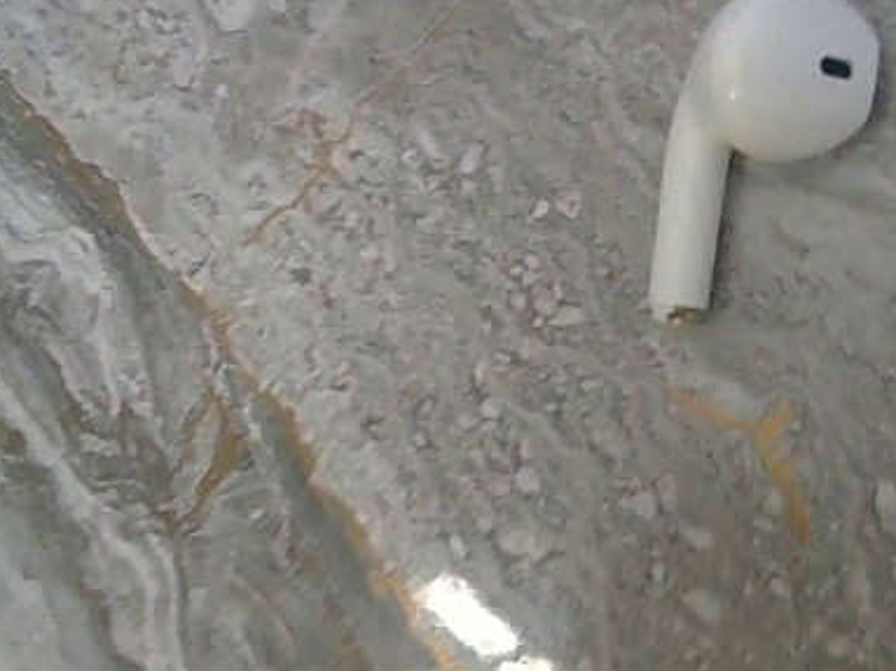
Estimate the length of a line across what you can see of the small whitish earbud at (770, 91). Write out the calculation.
Real span ≈ 2.6 cm
Endpoints: (657, 223), (846, 3)
Span in pixels = √((846 − 657)² + (223 − 3)²) = 290 px
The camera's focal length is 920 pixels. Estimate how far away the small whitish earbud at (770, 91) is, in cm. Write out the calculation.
Depth = focal length × real span ÷ span in pixels = 920 × 2.6 ÷ 290 = 8.2 cm
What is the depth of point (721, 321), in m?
0.096
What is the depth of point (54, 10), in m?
0.138
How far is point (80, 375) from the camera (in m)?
0.145
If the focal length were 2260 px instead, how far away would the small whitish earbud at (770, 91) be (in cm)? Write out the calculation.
Depth = focal length × real span ÷ span in pixels = 2260 × 2.6 ÷ 290 = 20.3 cm
